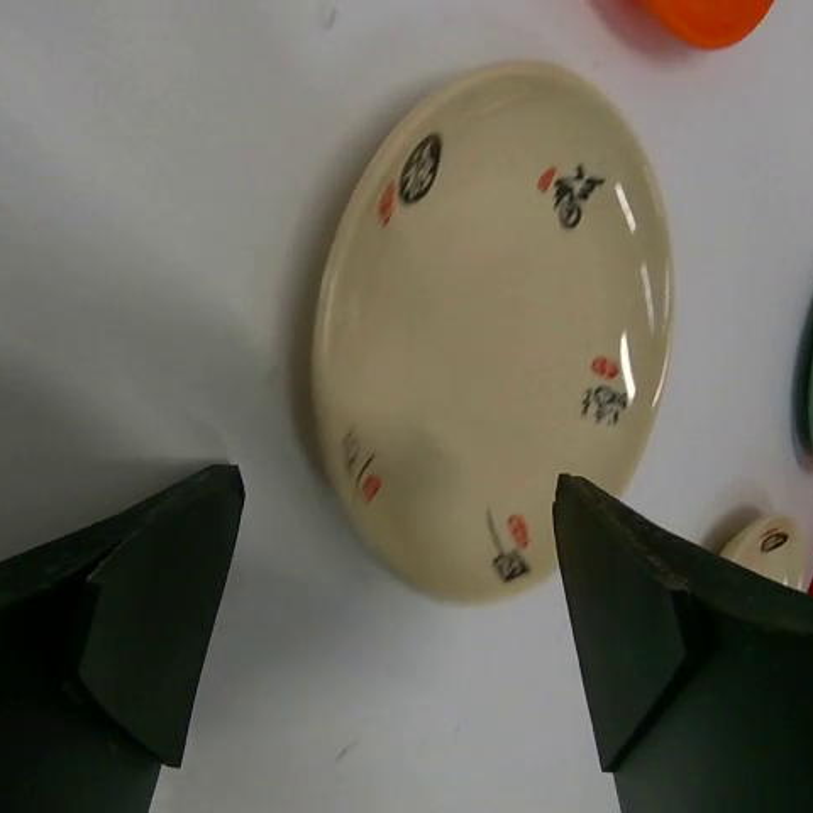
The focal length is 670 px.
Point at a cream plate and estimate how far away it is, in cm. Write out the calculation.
Position in the image: (493, 322)
Endpoints: (453, 601), (530, 61)
Span in the image = √((530 - 453)² + (601 - 61)²) = 545 px
Physical span ≈ 15.0 cm
Distance = focal length × physical span / span in the image = 670 × 15.0 / 545 = 18.4 cm
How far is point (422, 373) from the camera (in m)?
0.182
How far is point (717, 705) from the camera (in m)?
0.068
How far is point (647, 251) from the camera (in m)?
0.236
